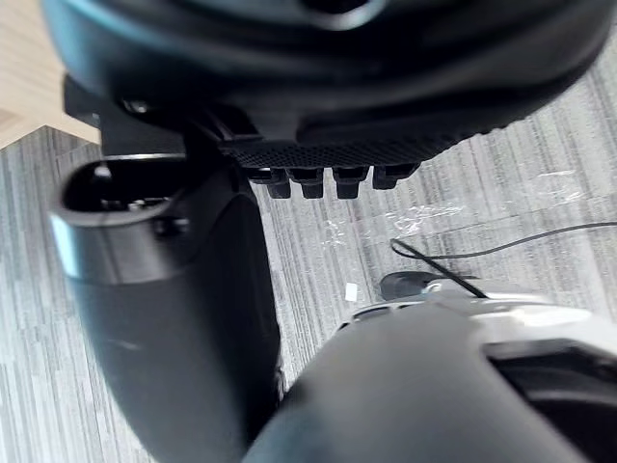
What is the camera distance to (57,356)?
2.921 ft

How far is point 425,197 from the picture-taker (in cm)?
61.9

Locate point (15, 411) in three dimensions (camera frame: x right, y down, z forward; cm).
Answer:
(-100.7, 59.3, 94.1)

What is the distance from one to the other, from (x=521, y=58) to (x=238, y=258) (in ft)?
0.192

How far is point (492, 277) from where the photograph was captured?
571mm

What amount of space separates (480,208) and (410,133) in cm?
60.9

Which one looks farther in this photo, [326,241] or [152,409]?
[326,241]

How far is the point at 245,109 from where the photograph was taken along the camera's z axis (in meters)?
0.053

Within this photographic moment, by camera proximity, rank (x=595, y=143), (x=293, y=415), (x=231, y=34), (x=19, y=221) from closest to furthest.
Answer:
(x=231, y=34) → (x=293, y=415) → (x=595, y=143) → (x=19, y=221)

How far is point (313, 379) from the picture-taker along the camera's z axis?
0.219 ft

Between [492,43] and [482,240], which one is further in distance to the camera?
[482,240]

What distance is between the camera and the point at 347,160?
7.7 cm

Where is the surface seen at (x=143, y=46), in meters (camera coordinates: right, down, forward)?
(-0.025, -0.027, 0.042)

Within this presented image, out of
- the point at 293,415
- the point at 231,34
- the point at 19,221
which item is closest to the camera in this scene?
the point at 231,34

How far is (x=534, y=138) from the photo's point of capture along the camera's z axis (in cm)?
55.5

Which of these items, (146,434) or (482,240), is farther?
(482,240)

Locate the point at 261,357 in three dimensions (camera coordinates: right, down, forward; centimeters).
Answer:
(-1.1, 2.5, 6.0)

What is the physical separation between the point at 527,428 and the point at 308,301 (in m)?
0.663

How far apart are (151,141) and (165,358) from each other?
3.7 centimetres

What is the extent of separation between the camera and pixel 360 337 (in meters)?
0.073

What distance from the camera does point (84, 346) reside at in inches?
33.91

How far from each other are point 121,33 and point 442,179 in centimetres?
64.6

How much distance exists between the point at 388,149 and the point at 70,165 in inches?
45.66
